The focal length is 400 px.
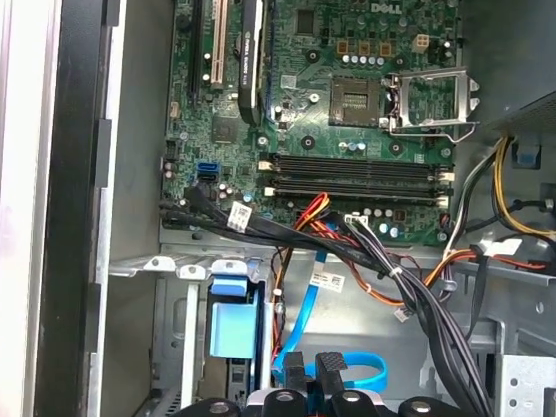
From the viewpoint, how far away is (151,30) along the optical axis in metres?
0.29

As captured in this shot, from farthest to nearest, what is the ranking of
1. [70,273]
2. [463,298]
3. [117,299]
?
[463,298] > [117,299] > [70,273]

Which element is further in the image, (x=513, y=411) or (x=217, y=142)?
(x=217, y=142)

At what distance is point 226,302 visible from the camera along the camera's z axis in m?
0.20

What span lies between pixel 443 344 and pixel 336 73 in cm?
22.9

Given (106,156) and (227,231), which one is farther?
(227,231)

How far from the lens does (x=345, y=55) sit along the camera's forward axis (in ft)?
1.10

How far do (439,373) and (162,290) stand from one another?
22.9 centimetres

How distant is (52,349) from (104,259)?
0.147ft

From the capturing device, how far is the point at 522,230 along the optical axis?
0.982 feet

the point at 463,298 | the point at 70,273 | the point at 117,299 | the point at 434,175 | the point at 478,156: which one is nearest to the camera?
the point at 70,273

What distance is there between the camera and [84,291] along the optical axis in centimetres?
17.9

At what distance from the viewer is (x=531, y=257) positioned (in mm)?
338

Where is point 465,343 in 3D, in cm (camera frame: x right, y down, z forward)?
(11.8, 8.5, 24.4)

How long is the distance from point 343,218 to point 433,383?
0.460 ft

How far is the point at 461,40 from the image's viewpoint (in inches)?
13.53

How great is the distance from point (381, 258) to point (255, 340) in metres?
0.12

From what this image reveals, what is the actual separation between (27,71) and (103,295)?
0.28 meters

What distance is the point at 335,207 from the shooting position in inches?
13.13

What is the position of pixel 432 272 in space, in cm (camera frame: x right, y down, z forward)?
(12.4, 5.1, 31.4)

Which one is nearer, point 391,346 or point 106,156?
point 106,156

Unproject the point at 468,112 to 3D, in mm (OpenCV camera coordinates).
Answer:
(151, -76, 313)

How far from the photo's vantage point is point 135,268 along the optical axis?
0.20m
